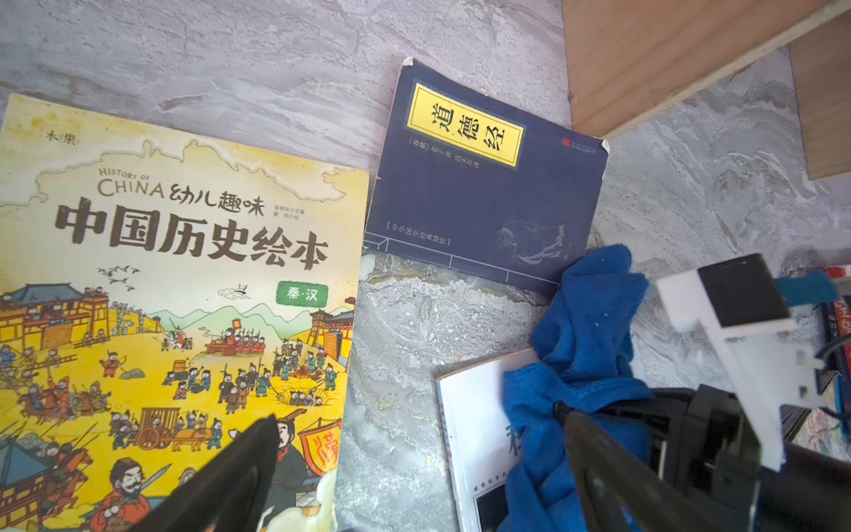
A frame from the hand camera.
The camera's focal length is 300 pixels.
### If you read the photo like a line of Hebrew text, does the cloth at pixel <580, 373> come after or before the middle?
before

### Sorting the image centre and the cloth at pixel <580, 373> by x descending, which comes first, the centre or the object?
the object

